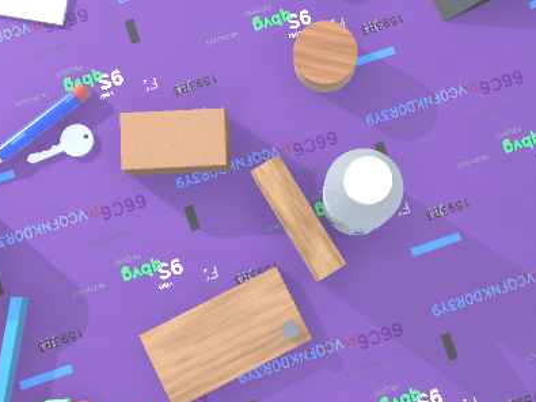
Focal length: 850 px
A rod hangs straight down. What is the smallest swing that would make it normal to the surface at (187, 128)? 0 degrees.
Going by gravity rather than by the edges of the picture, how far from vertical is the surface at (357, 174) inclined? 90 degrees.
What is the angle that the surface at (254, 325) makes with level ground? 0 degrees.
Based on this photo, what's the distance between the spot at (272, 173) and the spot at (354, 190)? 10 centimeters.
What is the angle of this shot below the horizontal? 84 degrees.
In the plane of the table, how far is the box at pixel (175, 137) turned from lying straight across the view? 3 degrees.
